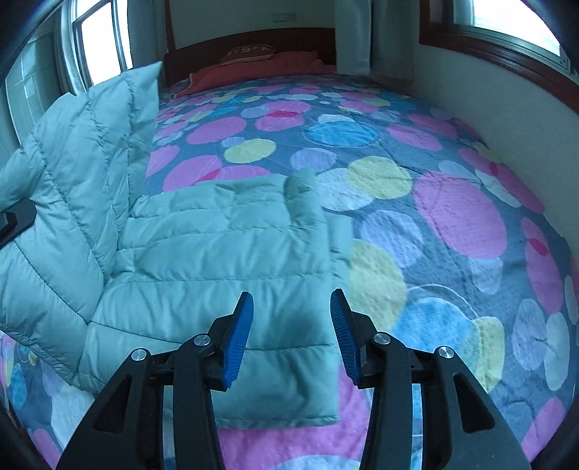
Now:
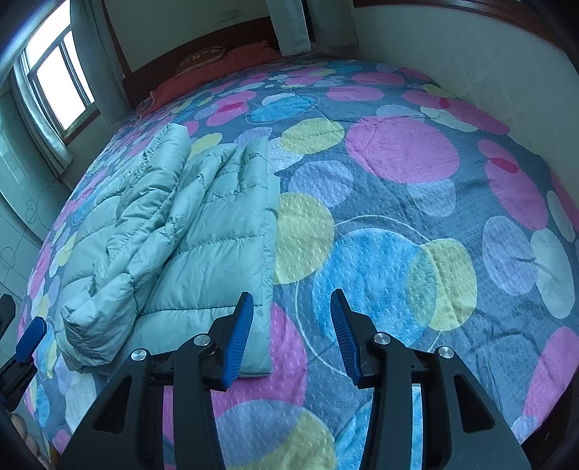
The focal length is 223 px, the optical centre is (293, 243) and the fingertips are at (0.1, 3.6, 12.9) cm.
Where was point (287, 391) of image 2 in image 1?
[345, 447]
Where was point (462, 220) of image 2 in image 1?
[504, 300]
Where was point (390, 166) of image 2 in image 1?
[454, 234]
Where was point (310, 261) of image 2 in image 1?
[381, 324]
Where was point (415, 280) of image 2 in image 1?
[465, 353]
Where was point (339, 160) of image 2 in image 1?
[411, 215]
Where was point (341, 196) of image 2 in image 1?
[412, 257]
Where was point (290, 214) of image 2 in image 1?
[363, 267]
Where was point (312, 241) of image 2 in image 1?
[385, 303]
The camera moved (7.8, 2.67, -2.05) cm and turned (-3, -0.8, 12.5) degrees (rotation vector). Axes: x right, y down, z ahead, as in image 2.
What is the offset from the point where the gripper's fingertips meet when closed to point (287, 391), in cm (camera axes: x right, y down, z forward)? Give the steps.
Match in image 1: (345, 447)
Lens distortion: too large to triangulate
Estimated depth ≈ 13.8 cm
Right of the camera ≈ -0.4 cm
Down from the camera ≈ 11.0 cm
Offset = (right, down, depth) − fingertips = (-0.4, 11.0, 13.8) − (0.1, 3.6, 12.9) = (-0.5, 7.4, 0.9) cm
Between the fingers? no
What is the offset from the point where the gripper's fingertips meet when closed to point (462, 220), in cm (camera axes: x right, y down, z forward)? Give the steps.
Match in image 1: (504, 300)
Lens distortion: too large to triangulate
Estimated depth ≈ 18.1 cm
Right of the camera ≈ 17.5 cm
Down from the camera ≈ -2.4 cm
Offset = (right, down, depth) − fingertips = (17.5, -2.4, 18.1) − (0.1, 3.6, 12.9) = (17.4, -6.0, 5.2) cm
Between the fingers? no
